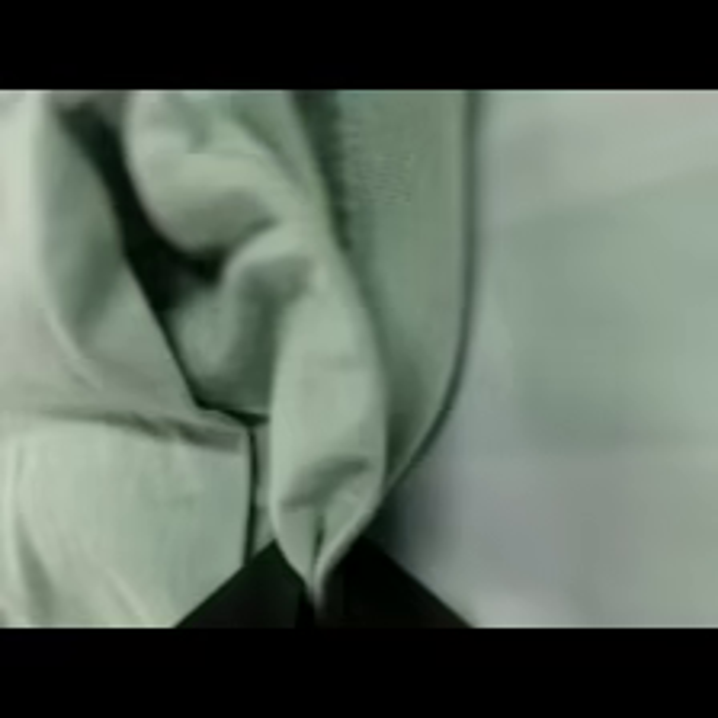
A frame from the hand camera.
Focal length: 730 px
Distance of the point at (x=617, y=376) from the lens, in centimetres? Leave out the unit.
12.1
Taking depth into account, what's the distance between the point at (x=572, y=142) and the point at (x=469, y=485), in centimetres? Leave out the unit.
6.5
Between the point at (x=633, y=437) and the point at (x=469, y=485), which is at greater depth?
point at (x=469, y=485)
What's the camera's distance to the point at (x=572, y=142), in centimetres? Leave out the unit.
11.7
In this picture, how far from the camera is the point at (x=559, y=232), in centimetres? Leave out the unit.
12.2
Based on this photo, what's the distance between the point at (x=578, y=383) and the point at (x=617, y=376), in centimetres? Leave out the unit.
0.7
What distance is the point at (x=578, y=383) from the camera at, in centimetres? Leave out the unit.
12.6
